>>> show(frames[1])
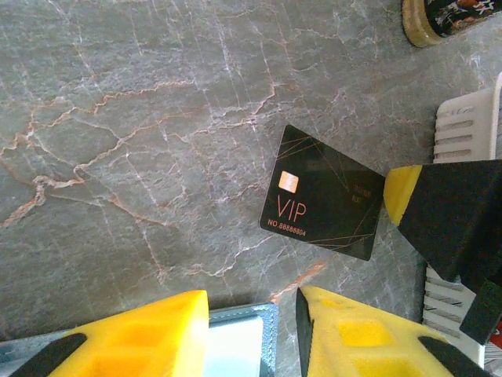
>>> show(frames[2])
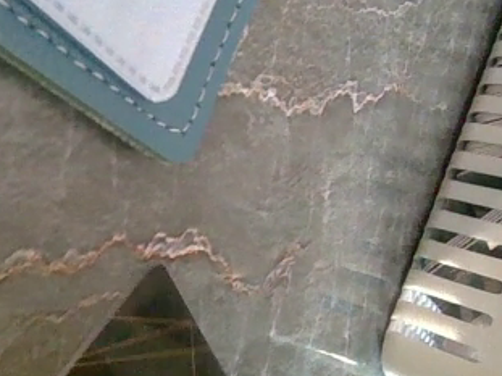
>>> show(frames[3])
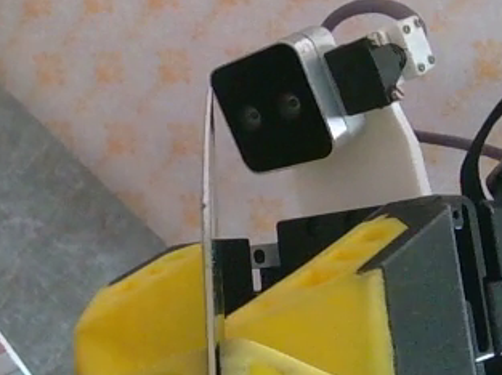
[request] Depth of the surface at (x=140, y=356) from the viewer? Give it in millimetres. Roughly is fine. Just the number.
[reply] 181
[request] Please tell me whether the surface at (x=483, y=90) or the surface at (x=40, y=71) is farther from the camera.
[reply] surface at (x=40, y=71)
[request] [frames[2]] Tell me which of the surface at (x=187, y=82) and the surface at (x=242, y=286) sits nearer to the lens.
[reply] surface at (x=187, y=82)
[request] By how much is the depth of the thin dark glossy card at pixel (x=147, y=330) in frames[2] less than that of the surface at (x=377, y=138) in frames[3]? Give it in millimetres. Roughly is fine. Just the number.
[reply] 112
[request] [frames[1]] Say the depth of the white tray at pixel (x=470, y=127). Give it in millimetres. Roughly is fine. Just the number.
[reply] 197
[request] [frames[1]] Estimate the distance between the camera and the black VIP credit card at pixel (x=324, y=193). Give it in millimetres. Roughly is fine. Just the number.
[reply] 168
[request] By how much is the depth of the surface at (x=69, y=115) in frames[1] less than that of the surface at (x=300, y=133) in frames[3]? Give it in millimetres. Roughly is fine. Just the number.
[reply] 100
